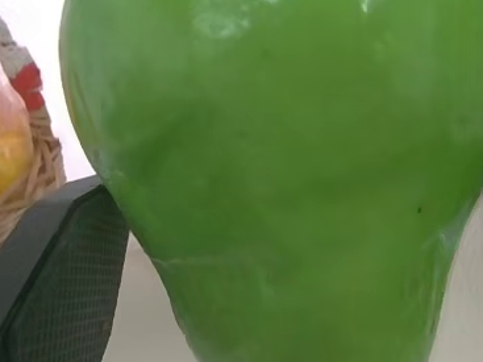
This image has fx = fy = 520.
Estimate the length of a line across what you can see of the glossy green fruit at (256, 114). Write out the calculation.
Physical span ≈ 6.2 cm
Edges: (59, 40), (478, 198)
Span in the image = √((478 − 59)² + (198 − 40)²) = 448 px
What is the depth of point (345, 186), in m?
0.063
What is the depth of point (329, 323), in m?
0.071
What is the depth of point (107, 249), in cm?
8.6
